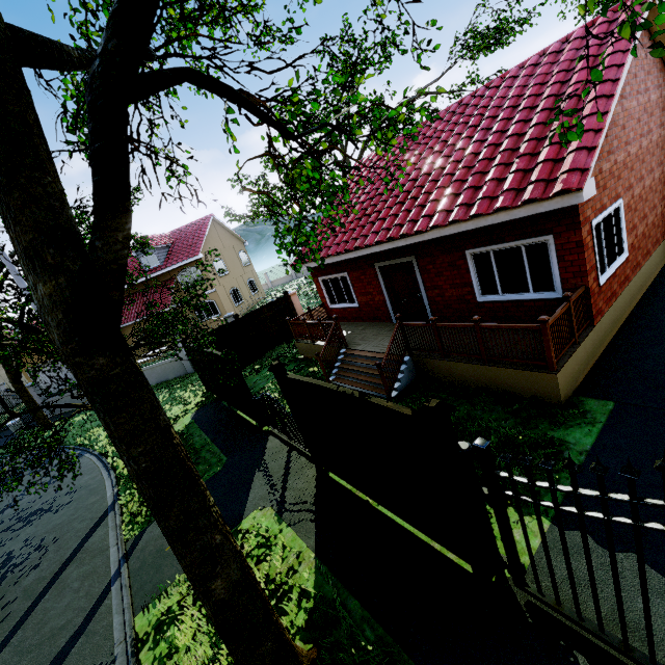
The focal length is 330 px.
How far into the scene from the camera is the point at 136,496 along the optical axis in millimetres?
9133

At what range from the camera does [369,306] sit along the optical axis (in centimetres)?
1255

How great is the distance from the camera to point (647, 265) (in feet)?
30.2

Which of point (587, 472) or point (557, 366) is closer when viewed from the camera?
point (587, 472)

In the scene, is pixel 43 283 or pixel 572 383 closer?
pixel 43 283

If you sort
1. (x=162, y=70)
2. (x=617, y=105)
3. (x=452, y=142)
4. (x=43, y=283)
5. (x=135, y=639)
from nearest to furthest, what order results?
(x=43, y=283) → (x=162, y=70) → (x=135, y=639) → (x=617, y=105) → (x=452, y=142)

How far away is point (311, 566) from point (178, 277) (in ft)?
91.1

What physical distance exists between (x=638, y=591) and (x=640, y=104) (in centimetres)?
1068

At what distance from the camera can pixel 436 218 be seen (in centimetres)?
816

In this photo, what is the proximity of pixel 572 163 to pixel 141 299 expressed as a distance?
3062 cm

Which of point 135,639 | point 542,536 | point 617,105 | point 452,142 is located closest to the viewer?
point 542,536

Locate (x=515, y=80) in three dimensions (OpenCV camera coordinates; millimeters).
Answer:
(5287, -7264, 9586)

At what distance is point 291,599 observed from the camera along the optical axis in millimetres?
4949

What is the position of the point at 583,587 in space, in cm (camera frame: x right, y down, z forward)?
(287, 292, 380)

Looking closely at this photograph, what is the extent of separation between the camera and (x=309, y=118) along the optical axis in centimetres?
478

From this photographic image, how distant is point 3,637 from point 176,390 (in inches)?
452

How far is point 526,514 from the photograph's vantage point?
477 centimetres

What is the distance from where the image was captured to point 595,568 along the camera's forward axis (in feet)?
12.8

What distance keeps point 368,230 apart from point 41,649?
1187 centimetres

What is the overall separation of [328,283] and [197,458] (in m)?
8.07

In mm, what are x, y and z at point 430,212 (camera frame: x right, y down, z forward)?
(2542, -3107, 8609)

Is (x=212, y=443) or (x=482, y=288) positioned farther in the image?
(x=212, y=443)

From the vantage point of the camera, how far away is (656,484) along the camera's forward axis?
176 inches
